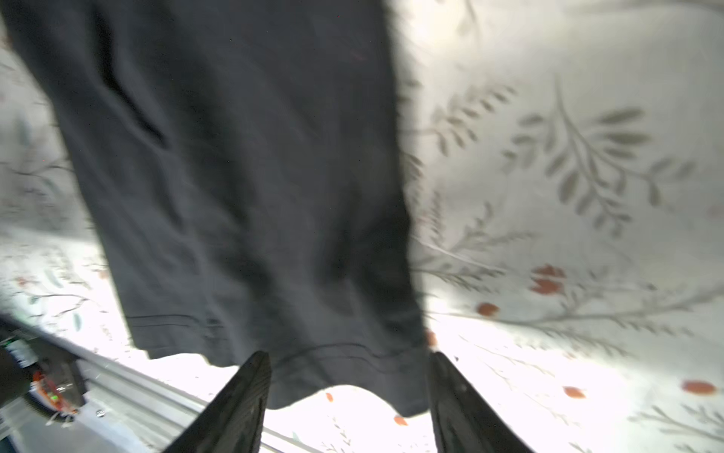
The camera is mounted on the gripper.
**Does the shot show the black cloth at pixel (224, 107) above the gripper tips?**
yes

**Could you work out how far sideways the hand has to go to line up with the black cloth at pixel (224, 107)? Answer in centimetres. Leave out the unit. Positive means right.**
-5.3

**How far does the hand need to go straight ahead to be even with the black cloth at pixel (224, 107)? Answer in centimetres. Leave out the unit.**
6.0

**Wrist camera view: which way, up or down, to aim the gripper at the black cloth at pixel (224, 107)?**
up

